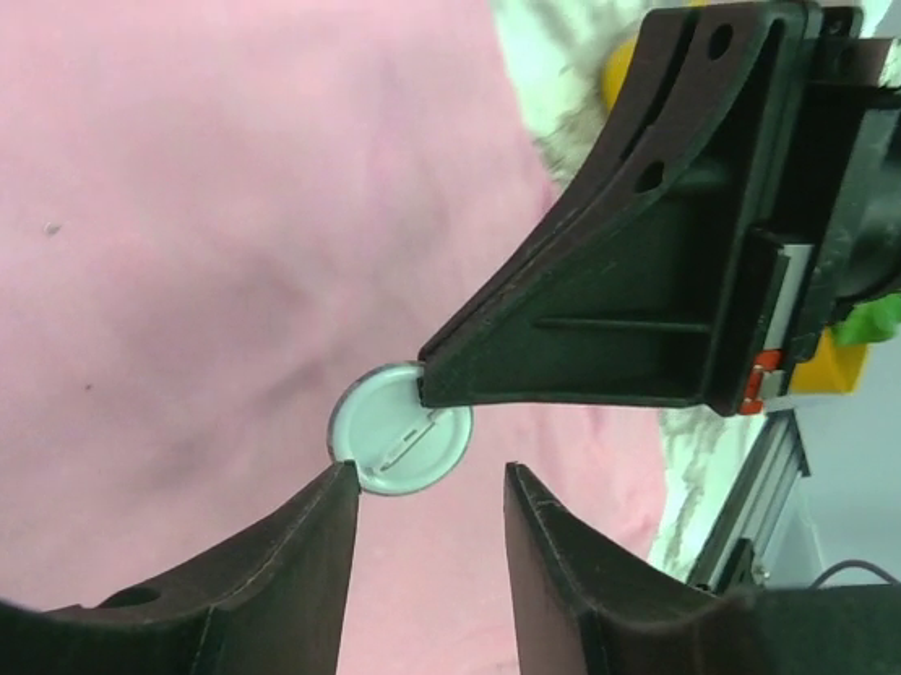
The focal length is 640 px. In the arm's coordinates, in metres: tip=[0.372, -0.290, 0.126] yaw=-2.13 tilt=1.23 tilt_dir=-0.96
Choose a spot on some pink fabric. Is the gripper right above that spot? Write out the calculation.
Pink fabric: at (211, 206)
Spot straight below the gripper: (210, 487)
Offset right in the image ≈ -0.008 m
Offset up in the image ≈ 0.101 m
Image right, in the arm's axes = (cos(yaw), sin(yaw)) = (cos(-2.13), sin(-2.13)) = (-0.531, -0.848)
Image up, in the arm's axes = (-sin(yaw), cos(yaw)) = (0.848, -0.531)
Move = offset right * image right + offset up * image up = -0.008 * (-0.531, -0.848) + 0.101 * (0.848, -0.531) = (0.090, -0.047) m
Goal = tip + move = (0.372, -0.290) + (0.090, -0.047) = (0.462, -0.337) m
Length of the move = sqrt(0.090^2 + (-0.047)^2) = 0.102 m
Lined up (within 0.02 m)? 0.102 >= 0.02, so no
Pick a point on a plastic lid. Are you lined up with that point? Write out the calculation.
Plastic lid: at (406, 445)
Spot straight below the gripper: (210, 487)
Offset right in the image ≈ 0.022 m
Offset up in the image ≈ 0.012 m
Image right, in the arm's axes = (cos(yaw), sin(yaw)) = (cos(-2.13), sin(-2.13)) = (-0.531, -0.848)
Image up, in the arm's axes = (-sin(yaw), cos(yaw)) = (0.848, -0.531)
Move = offset right * image right + offset up * image up = 0.022 * (-0.531, -0.848) + 0.012 * (0.848, -0.531) = (-0.002, -0.025) m
Goal = tip + move = (0.372, -0.290) + (-0.002, -0.025) = (0.370, -0.315) m
Length of the move = sqrt((-0.002)^2 + (-0.025)^2) = 0.025 m
Lined up (within 0.02 m)? 0.025 >= 0.02, so no
